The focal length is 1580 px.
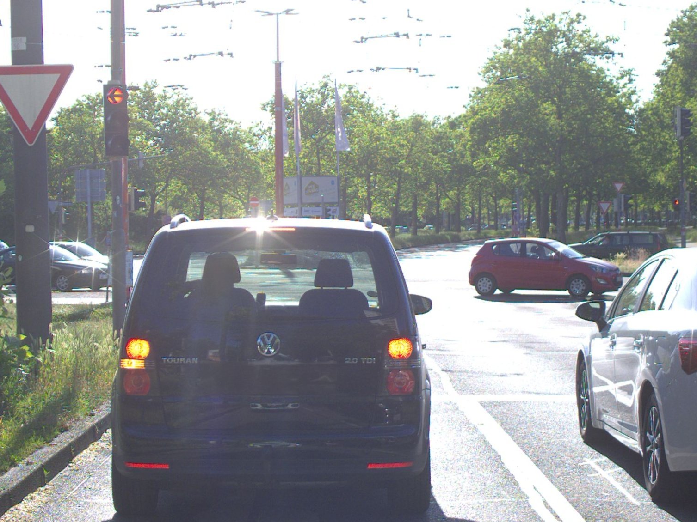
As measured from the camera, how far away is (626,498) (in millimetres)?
9364

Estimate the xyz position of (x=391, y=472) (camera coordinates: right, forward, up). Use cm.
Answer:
(22, 801, -106)

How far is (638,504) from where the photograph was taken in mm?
9139

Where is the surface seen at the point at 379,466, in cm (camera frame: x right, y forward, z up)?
(15, 797, -103)

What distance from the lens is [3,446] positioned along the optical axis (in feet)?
33.5

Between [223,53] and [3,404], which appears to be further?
[223,53]

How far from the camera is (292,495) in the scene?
28.3ft

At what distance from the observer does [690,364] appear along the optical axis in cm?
856

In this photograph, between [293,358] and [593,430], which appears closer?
[293,358]

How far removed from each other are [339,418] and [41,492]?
2.07 m

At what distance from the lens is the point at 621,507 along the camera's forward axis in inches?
353

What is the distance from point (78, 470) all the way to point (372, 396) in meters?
3.06

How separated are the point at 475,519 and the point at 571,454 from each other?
105 inches

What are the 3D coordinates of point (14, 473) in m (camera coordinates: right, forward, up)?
(-1.97, 9.33, -1.25)

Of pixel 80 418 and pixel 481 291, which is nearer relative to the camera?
pixel 80 418

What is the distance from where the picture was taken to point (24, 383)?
12120 mm

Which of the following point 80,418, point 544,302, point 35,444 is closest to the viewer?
point 35,444

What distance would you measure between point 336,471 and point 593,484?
2.47m

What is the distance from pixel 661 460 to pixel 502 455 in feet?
7.12

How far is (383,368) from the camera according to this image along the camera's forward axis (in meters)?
8.04

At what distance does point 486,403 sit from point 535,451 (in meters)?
3.27

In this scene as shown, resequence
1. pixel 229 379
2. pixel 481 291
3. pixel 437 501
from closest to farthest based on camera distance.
pixel 229 379, pixel 437 501, pixel 481 291

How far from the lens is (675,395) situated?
8.76 metres
